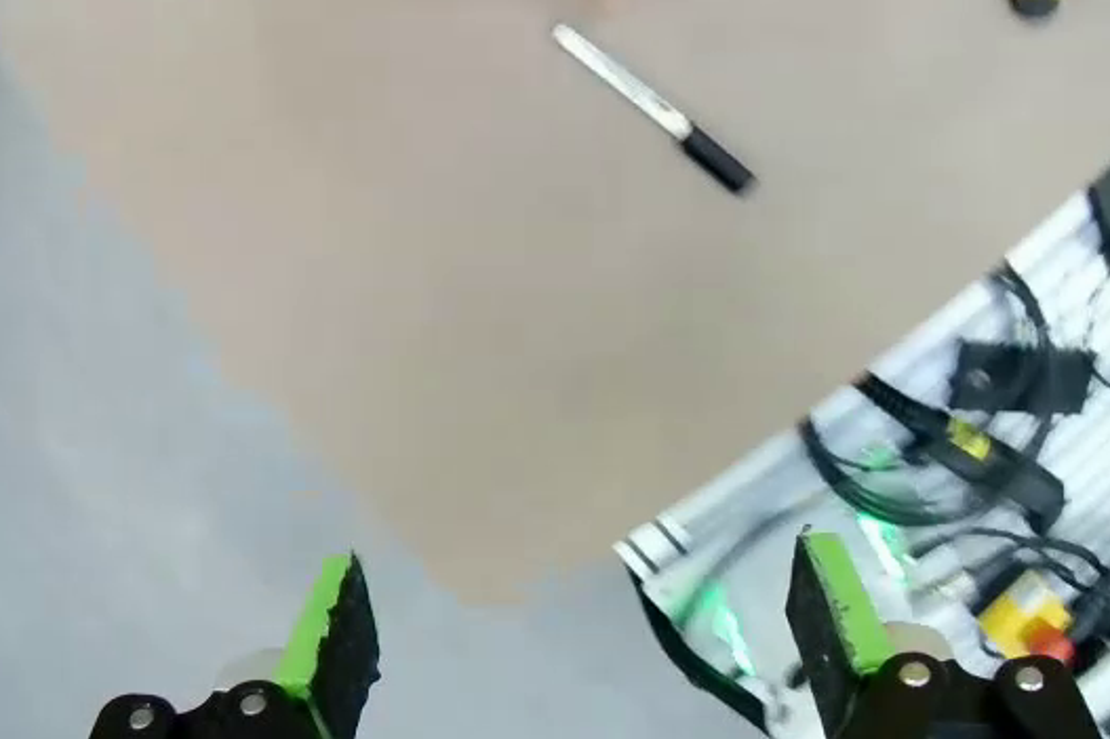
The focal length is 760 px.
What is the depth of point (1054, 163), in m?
0.40
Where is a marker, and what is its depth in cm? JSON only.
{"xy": [706, 152], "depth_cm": 40.3}
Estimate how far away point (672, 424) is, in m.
0.45
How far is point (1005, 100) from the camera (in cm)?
39.0
